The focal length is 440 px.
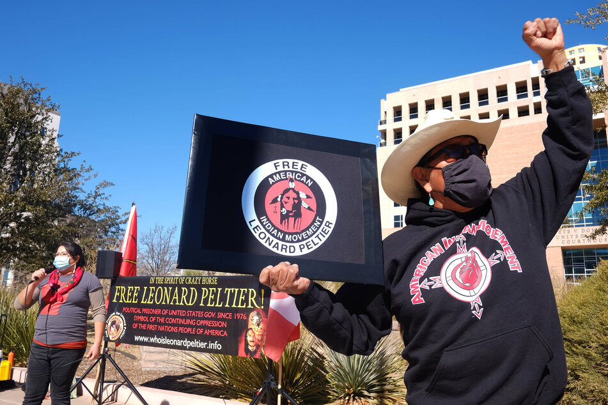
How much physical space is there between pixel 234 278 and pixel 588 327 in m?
4.19

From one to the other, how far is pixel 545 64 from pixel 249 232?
4.75 feet

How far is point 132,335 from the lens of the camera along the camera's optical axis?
22.1ft

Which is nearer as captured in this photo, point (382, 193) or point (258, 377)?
point (258, 377)

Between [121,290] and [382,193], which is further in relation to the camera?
[382,193]

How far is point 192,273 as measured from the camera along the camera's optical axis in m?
13.4

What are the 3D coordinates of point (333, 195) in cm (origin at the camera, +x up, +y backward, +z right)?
(3, -217, 15)

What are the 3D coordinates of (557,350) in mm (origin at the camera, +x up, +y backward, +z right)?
(-543, -1605, 929)

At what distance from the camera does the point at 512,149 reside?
160 feet

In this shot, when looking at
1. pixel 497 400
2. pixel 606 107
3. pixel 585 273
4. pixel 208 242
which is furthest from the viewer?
pixel 585 273

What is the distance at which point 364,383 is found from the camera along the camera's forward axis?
6098 mm

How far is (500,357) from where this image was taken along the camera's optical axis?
160 cm

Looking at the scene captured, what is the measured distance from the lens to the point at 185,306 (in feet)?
20.9

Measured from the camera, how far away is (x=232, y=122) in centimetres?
211

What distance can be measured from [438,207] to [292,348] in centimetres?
478

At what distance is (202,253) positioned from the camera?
1.87 m

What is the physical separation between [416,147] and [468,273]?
0.67 meters

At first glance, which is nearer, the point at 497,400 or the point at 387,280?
the point at 497,400

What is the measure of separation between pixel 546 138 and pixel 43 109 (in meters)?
19.8

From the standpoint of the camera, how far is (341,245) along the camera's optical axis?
6.75 feet

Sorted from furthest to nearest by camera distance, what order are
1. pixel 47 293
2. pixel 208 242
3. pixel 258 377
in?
pixel 258 377 > pixel 47 293 > pixel 208 242

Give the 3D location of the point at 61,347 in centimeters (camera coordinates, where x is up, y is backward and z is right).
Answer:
(-157, -473, -263)

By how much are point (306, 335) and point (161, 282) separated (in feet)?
8.01
